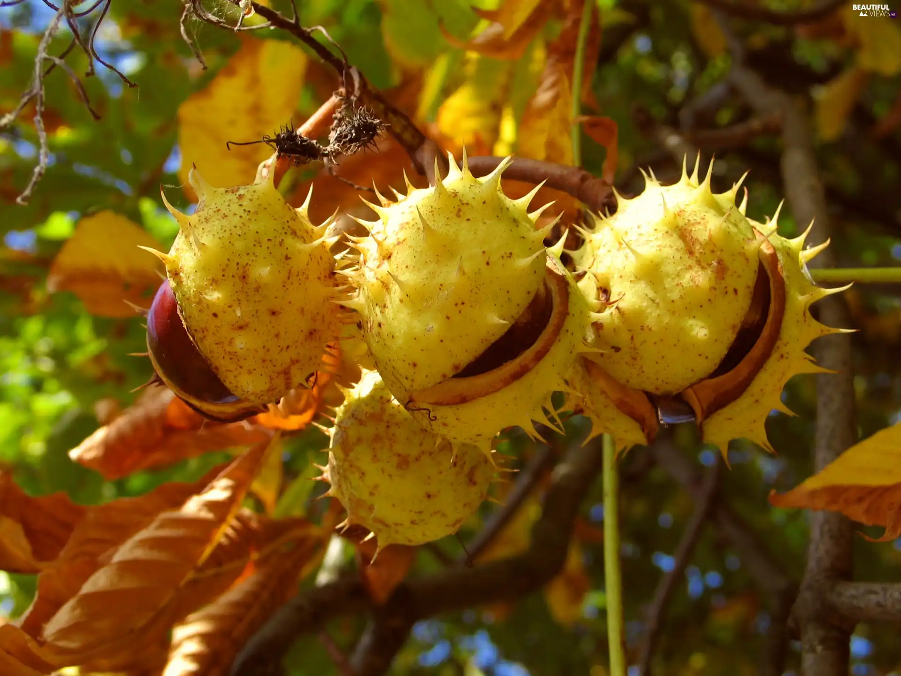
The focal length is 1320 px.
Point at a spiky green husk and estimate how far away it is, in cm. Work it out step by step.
Location: (443, 276)
Opposite edges: (384, 377), (507, 162)
Size in pixels = sqrt((507 - 384)^2 + (377 - 162)^2) = 248 px
Actual size: about 4.7 cm
Distance = focal length * actual size / size in pixels = 1320 * 4.7 / 248 = 25.0 cm
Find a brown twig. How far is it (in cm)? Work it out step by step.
Location: (553, 178)
Opposite edges: (469, 157), (611, 194)
Size in pixels = sqrt((611 - 469)^2 + (194 - 157)^2) = 147 px
Actual size: about 3.2 cm
Distance = focal length * actual size / size in pixels = 1320 * 3.2 / 147 = 28.7 cm
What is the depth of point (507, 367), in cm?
25.3
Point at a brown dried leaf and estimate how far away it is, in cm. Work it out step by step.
Location: (148, 570)
Opposite edges: (60, 656), (268, 449)
Size in pixels = sqrt((268 - 60)^2 + (656 - 449)^2) = 293 px
Actual size: about 6.9 cm
Distance = focal length * actual size / size in pixels = 1320 * 6.9 / 293 = 31.1 cm
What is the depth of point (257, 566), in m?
0.371
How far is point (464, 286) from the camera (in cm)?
24.7
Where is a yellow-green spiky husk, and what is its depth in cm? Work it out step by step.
Location: (690, 304)
Opposite edges: (650, 178), (733, 437)
Size in pixels = sqrt((733 - 650)^2 + (437 - 178)^2) = 272 px
Actual size: about 5.5 cm
Distance = focal length * actual size / size in pixels = 1320 * 5.5 / 272 = 26.7 cm
